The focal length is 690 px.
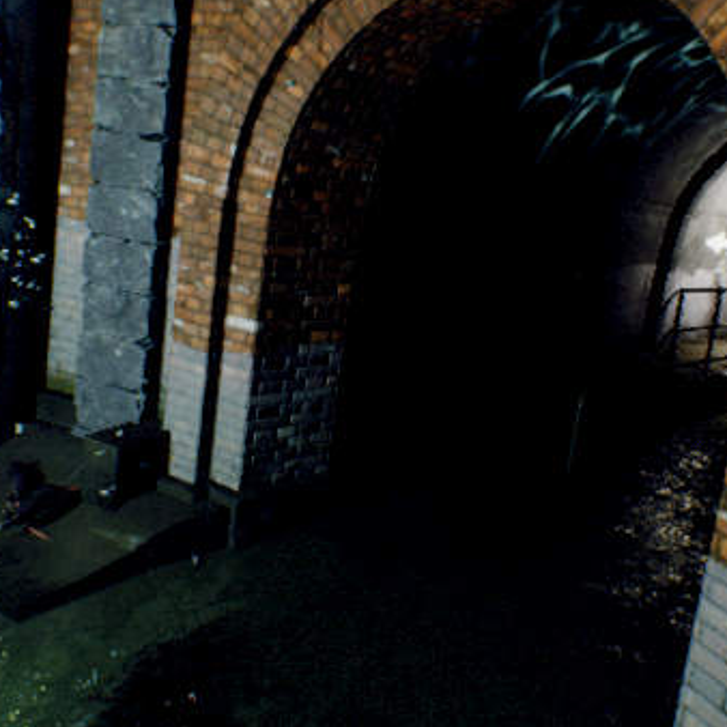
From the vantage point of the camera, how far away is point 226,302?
510 centimetres

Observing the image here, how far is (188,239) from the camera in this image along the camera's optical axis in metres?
5.00

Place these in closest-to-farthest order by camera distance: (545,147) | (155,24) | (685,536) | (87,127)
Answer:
(155,24)
(87,127)
(685,536)
(545,147)

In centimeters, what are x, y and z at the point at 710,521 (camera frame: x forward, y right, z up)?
(718, 361, -159)

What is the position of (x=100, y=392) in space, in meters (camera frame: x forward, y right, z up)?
(5.53, -2.03, -0.18)

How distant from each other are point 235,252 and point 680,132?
6669mm

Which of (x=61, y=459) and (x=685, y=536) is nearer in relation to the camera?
(x=61, y=459)

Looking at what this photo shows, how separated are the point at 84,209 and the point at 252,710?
3.82 meters

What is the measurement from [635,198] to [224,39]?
6.66 metres

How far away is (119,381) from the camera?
5425mm

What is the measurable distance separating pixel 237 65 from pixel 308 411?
2.63 m

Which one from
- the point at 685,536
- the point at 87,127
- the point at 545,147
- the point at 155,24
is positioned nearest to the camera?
the point at 155,24

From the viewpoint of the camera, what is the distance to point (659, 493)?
7744 mm

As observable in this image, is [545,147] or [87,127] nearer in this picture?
[87,127]

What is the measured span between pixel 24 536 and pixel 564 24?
581 cm

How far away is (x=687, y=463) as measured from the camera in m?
8.81

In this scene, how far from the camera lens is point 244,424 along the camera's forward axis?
5.18 m

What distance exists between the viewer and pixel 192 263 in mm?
5012

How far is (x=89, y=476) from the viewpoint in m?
5.13

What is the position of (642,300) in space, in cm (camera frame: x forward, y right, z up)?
(1050, 437, 104)

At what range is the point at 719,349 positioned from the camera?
11.6 m

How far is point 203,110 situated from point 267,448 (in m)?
2.52

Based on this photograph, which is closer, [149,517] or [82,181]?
[149,517]
